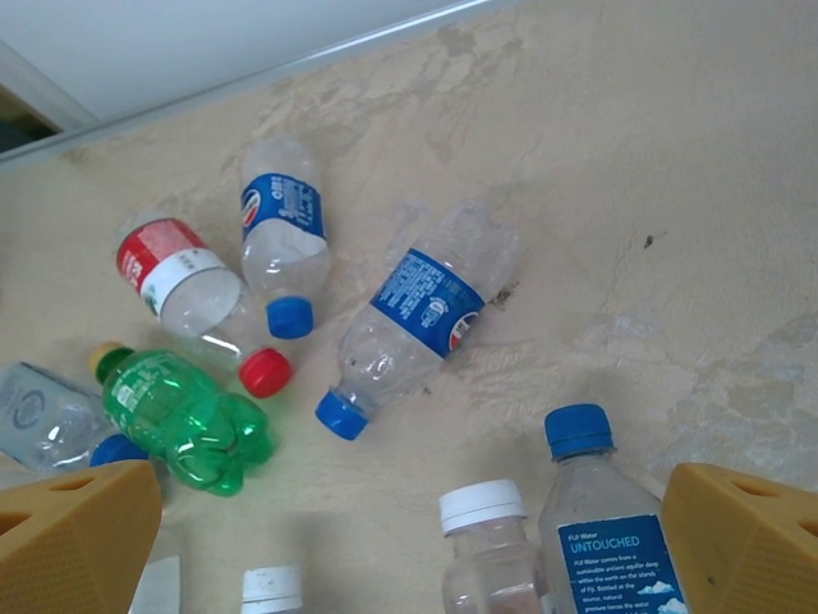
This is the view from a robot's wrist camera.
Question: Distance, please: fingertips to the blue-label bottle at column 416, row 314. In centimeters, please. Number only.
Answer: 18.5

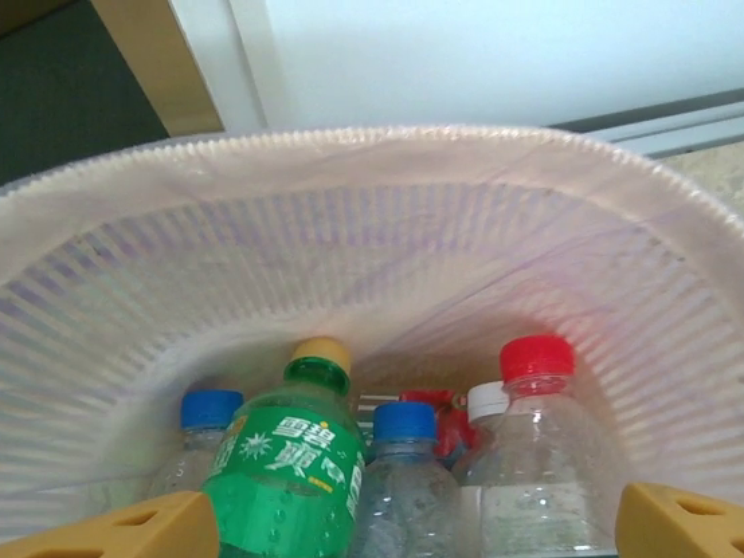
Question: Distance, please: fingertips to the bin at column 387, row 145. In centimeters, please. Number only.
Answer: 9.6

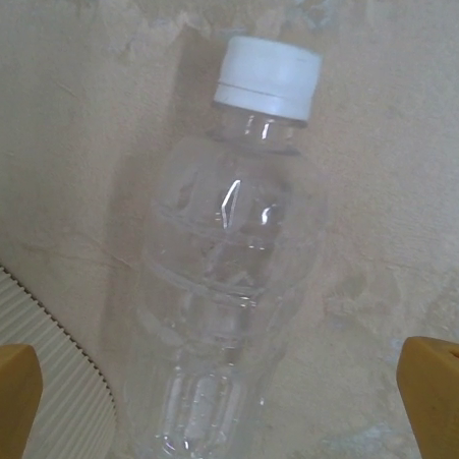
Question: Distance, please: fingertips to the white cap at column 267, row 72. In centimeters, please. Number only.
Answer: 7.8

